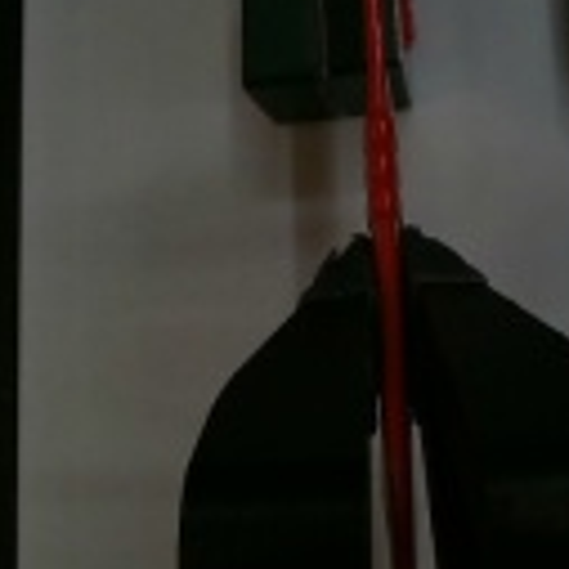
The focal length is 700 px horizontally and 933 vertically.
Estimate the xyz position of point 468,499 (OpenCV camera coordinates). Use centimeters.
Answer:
(2.1, 1.8, 8.1)

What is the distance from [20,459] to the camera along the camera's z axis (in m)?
0.247

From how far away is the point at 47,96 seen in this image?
252mm

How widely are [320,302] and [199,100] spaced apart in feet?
0.466

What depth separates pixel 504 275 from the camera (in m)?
0.206

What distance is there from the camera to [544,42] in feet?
0.674

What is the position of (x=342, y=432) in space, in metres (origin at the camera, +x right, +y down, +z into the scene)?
(0.007, 0.012, 0.080)

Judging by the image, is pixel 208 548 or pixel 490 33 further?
pixel 490 33

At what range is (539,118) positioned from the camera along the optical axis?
205 mm

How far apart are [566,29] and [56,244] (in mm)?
177

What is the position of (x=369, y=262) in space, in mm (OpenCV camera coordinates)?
(15, -3, 119)

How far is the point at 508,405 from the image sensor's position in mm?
80

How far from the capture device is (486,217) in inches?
8.19

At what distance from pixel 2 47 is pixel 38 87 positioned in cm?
2.0

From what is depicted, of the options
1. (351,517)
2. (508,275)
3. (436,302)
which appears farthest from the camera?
(508,275)

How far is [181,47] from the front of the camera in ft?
0.786

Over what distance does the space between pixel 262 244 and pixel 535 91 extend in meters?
0.093

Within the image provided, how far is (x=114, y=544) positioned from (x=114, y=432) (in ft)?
0.086

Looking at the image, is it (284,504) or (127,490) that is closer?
(284,504)

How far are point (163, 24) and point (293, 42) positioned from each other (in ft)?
0.224

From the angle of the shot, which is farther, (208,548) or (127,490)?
(127,490)

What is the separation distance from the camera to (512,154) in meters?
0.206

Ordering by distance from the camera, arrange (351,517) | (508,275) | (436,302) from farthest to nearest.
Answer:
(508,275) → (436,302) → (351,517)
